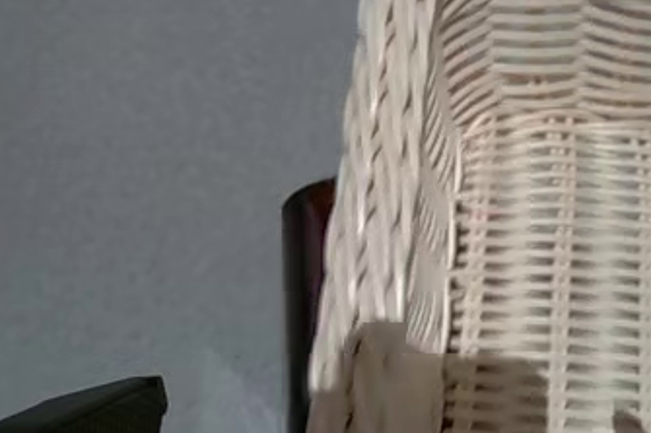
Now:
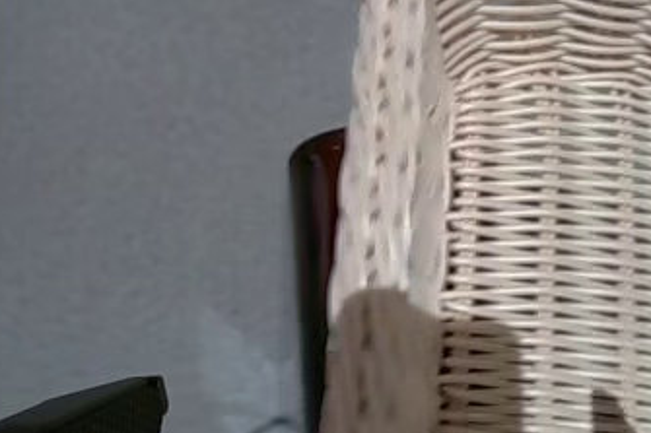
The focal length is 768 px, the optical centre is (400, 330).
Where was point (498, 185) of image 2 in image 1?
[508, 239]
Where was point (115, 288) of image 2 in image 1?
[118, 330]
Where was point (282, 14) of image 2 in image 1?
[297, 58]
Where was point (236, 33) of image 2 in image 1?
[249, 76]
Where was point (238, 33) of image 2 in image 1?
[251, 76]
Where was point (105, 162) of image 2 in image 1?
[114, 202]
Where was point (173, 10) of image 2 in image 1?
[188, 52]
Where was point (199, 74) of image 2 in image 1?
[211, 116]
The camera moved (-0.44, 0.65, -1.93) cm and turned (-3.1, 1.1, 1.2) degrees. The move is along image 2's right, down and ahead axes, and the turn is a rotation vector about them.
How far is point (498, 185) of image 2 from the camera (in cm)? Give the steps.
Match in image 1: (508, 239)
Lens distortion: small
Corrected for the turn = (508, 239) rotated by (3.1, -1.1, -1.2) degrees = (491, 195)
Parallax in y = 195 - 185 = 10 px
Pixels from centre = 195 - 330 = -135 px
Depth = (focal length * move down - pixels from centre * move ahead) / parallax = (768 * 0.65 - (-135) * (-1.93)) / 10 = (499.2 - 260.55) / 10 = 238.65 / 10 = 23.9 cm
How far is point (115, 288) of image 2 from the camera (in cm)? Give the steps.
Match in image 1: (118, 330)
Lens distortion: small
Corrected for the turn = (118, 330) rotated by (3.1, -1.1, -1.2) degrees = (100, 294)
Parallax in x = 100 - 115 = -15 px
Pixels from centre = 100 - 400 = -300 px
Depth = (focal length * move right - pixels from centre * move ahead) / parallax = (768 * (-0.44) - (-300) * (-1.93)) / (-15) = (-337.92 - 579) / (-15) = -916.92 / (-15) = 61.1 cm
